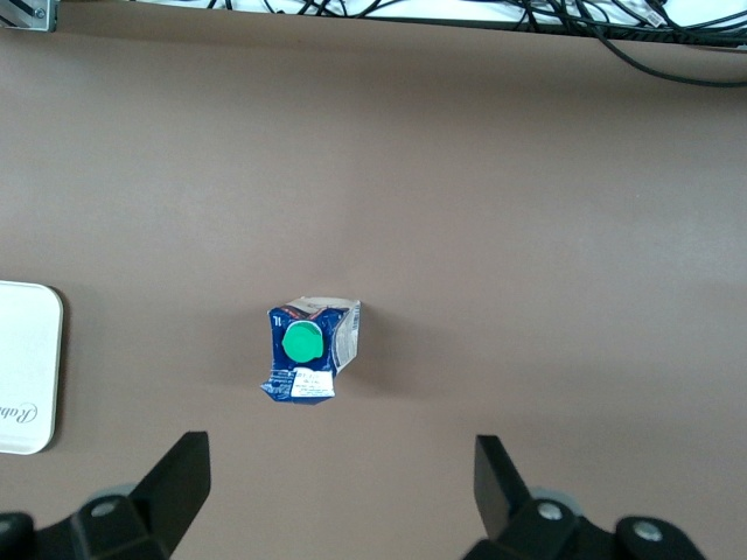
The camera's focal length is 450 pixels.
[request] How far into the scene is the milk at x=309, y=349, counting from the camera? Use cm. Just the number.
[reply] 36.9
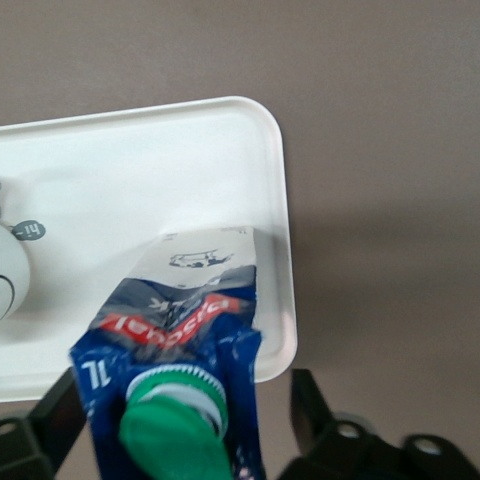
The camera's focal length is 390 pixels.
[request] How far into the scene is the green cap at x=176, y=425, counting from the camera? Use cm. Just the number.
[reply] 10.4
